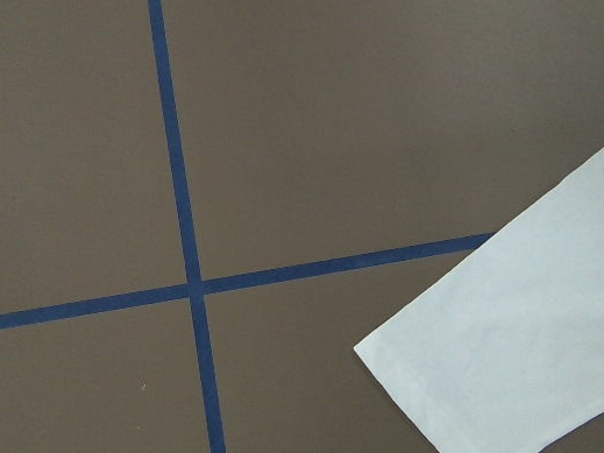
**Give me the depth of point (514, 437). In centimeters, please. Format: JSON**
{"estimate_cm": 37.2}

**Give me the depth of point (426, 18). In centimeters, please. Format: JSON**
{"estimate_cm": 43.7}

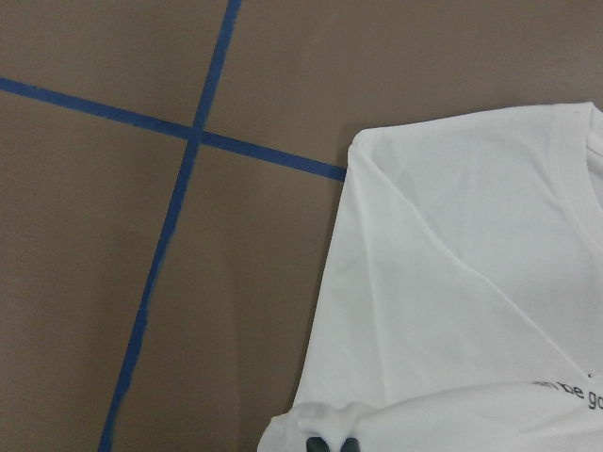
**Give me the depth of point (508, 307). In centimeters, please. Format: JSON**
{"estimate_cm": 31.7}

**Give me the depth of point (268, 403). In centimeters, please. Format: JSON**
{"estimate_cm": 32.2}

